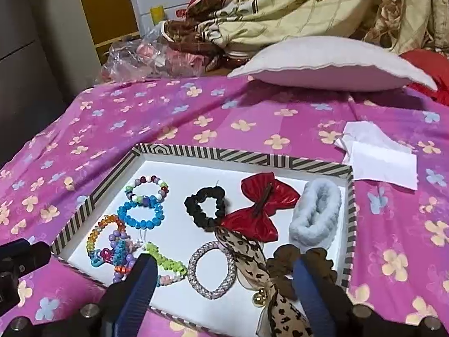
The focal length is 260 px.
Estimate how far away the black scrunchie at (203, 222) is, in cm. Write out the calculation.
Actual span ≈ 4.7 cm
Opposite edges: (192, 217), (224, 198)
Apparent span = √((224 - 192)² + (217 - 198)²) = 37 px
Depth = focal length × actual span / apparent span = 260 × 4.7 / 37 = 33.0 cm
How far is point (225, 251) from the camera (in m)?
0.277
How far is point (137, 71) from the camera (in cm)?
80.7
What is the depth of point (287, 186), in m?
0.317
